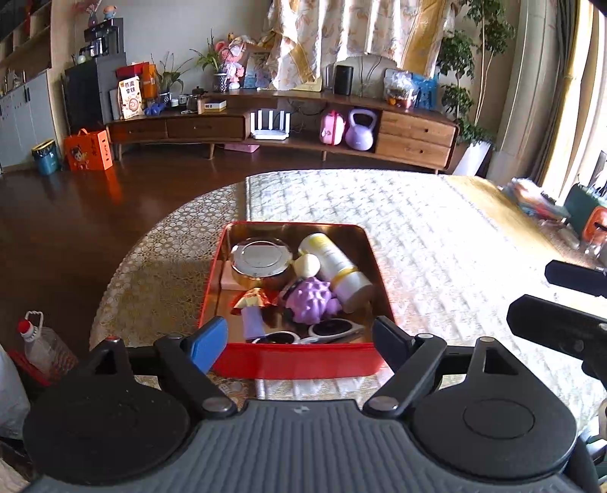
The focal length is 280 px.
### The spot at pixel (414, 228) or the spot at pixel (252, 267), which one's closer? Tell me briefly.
The closer one is the spot at pixel (252, 267).

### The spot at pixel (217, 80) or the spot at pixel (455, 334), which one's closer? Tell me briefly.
The closer one is the spot at pixel (455, 334).

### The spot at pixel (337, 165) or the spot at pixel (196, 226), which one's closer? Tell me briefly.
The closer one is the spot at pixel (196, 226).

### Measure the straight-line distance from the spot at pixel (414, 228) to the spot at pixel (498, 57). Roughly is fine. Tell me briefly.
roughly 181 cm

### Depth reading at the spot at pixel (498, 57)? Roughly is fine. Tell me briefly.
Depth: 119 cm.

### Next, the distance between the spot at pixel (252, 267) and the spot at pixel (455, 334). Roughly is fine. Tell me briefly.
I'd say 26 cm.

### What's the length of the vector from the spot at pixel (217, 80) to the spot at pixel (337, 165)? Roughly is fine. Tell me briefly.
roughly 100 cm

